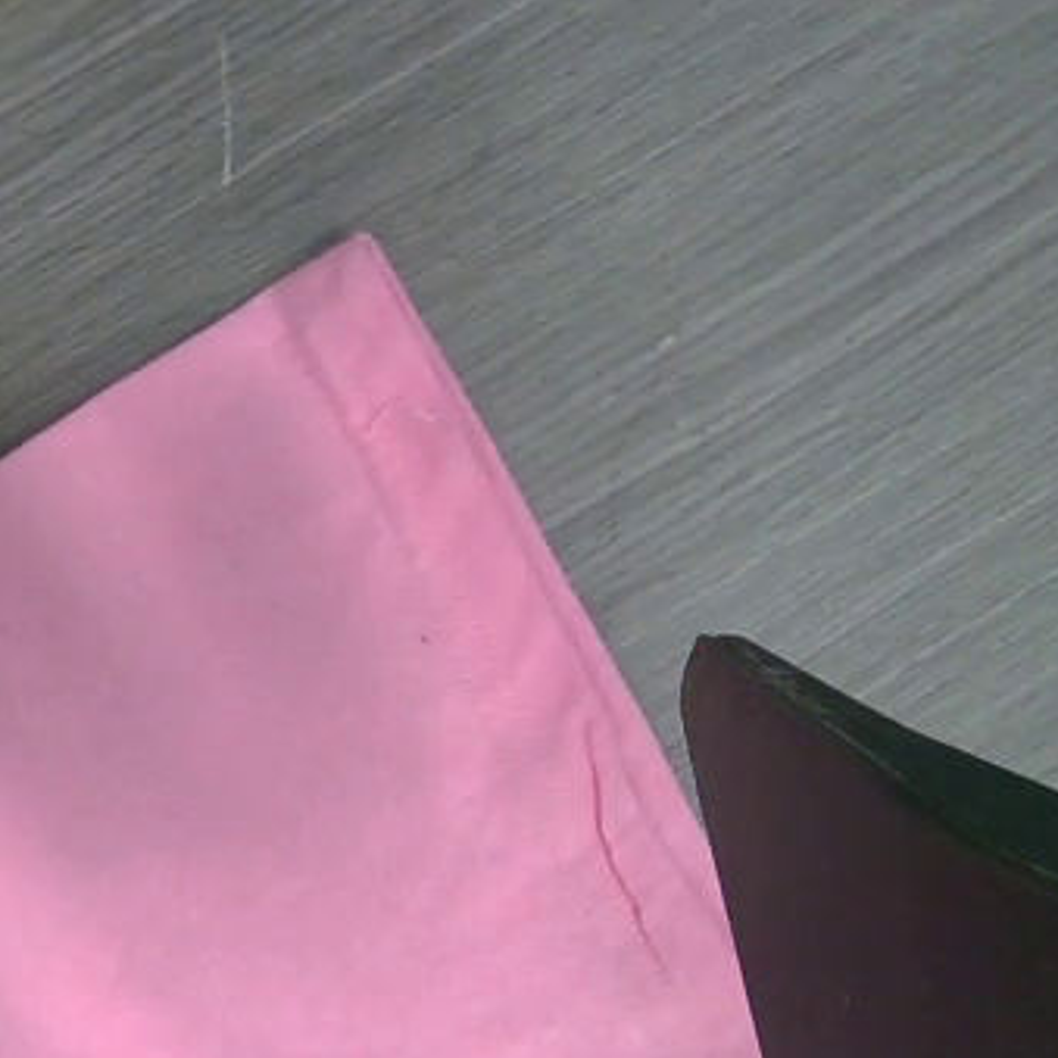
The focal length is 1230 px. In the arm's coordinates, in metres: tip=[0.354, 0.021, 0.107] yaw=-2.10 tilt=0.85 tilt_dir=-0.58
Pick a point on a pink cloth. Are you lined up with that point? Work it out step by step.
Pink cloth: at (329, 965)
Going straight down, the gripper lands at: (311, 598)
Error right in the image ≈ 0.004 m
Error up in the image ≈ -0.074 m
Image right, in the arm's axes = (cos(yaw), sin(yaw)) = (cos(-2.10), sin(-2.10)) = (-0.505, -0.863)
Image up, in the arm's axes = (-sin(yaw), cos(yaw)) = (0.863, -0.505)
Move = error right × image right + error up × image up = 0.004 × (-0.505, -0.863) + (-0.074) × (0.863, -0.505) = (-0.066, 0.034) m
New position = tip + move = (0.354, 0.021) + (-0.066, 0.034) = (0.288, 0.055) m
Distance to move = √((-0.066)² + 0.034²) = 0.074 m
Lined up (within 0.02 m)? 0.074 ≥ 0.02, so no
